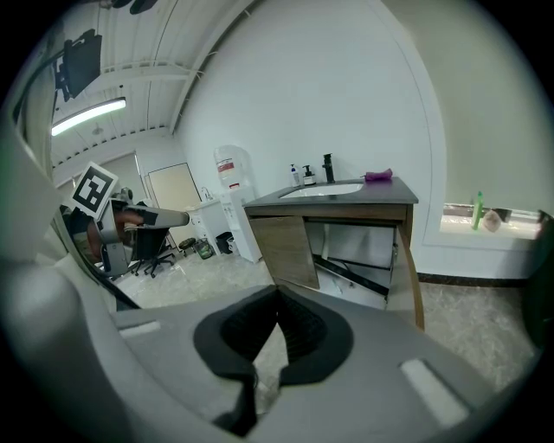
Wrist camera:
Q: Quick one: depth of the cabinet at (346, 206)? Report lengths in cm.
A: ~40.4 cm
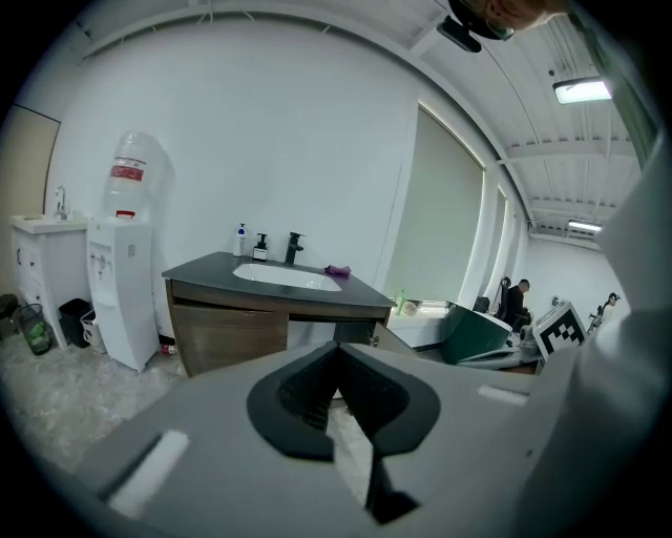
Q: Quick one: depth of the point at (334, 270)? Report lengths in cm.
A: ~89.2 cm
